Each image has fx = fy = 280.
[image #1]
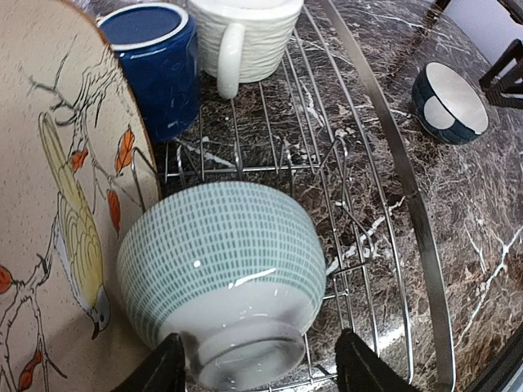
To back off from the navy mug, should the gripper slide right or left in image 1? right
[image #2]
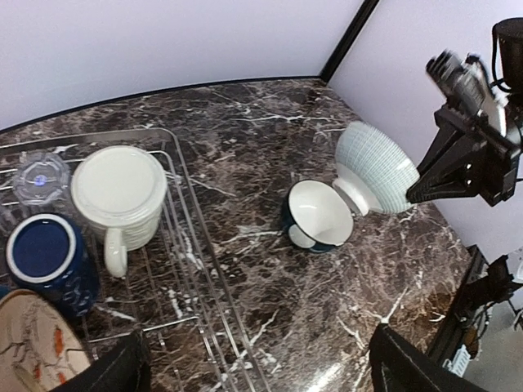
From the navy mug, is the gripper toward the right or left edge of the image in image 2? right
